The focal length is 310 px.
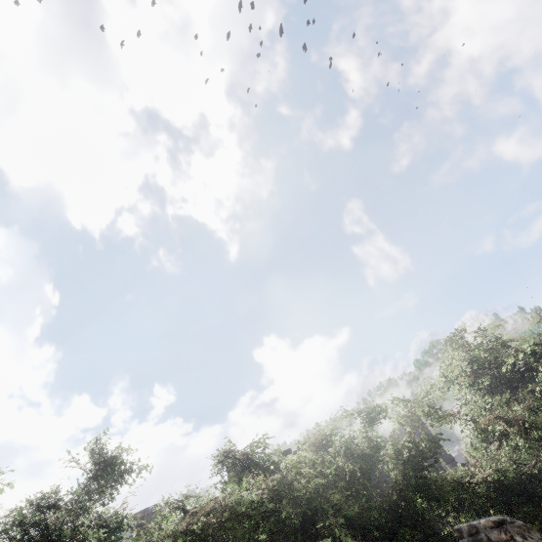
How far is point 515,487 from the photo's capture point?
12977mm

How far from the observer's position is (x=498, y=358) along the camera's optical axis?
13.4 m

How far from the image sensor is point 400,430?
26.3 m

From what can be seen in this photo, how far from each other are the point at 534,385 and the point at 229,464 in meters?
11.5

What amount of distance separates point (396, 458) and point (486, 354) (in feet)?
24.3

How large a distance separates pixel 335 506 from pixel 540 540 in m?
4.03

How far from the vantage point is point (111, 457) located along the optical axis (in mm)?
7723

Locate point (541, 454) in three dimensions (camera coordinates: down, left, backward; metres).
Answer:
(6.78, -10.00, -11.68)

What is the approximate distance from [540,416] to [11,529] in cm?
1391

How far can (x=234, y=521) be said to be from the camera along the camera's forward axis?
7.01 metres

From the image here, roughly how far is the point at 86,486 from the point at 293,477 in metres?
4.59

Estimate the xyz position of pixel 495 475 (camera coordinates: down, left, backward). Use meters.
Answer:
(7.52, -8.29, -11.66)

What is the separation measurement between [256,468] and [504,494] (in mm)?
9906

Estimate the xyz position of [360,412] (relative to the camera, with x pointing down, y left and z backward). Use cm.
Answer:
(540, -343, -1202)

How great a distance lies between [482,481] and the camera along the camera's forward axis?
12.3 metres

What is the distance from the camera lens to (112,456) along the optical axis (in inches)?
304

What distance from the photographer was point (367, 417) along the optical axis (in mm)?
11941

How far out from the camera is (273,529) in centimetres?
811
